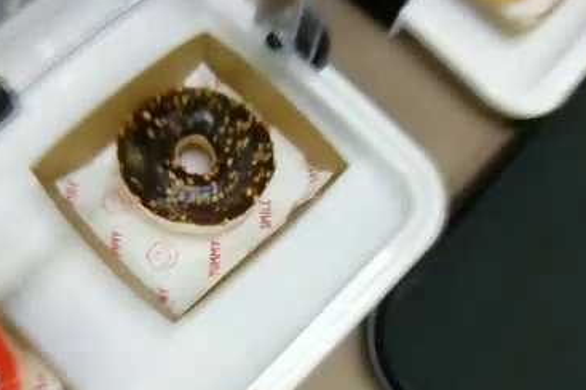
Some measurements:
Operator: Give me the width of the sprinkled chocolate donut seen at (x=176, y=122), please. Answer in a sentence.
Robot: A gripper closing on the sprinkled chocolate donut seen at (x=176, y=122) needs an opening of about 8.9 cm.
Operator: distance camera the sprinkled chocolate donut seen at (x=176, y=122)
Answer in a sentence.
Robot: The sprinkled chocolate donut seen at (x=176, y=122) has a depth from the camera of 33.3 cm.
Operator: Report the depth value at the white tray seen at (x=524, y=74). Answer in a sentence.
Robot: The estimated depth of the white tray seen at (x=524, y=74) from the camera is 38.6 cm.
